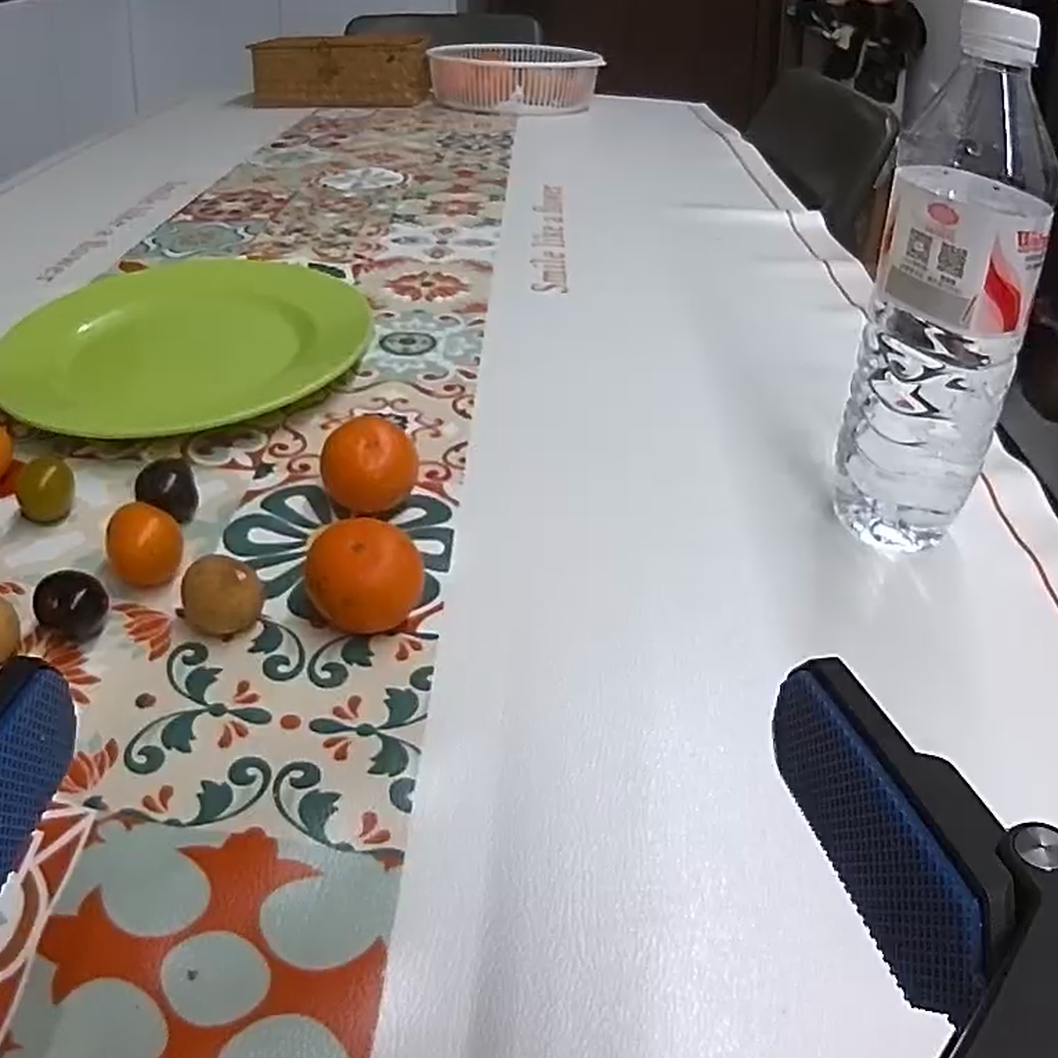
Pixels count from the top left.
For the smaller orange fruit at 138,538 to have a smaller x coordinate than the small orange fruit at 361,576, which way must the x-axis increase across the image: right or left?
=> Right
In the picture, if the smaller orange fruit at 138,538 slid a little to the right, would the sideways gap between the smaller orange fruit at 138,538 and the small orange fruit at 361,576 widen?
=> No
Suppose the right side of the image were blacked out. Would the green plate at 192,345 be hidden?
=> No
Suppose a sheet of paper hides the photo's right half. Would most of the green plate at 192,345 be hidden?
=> No
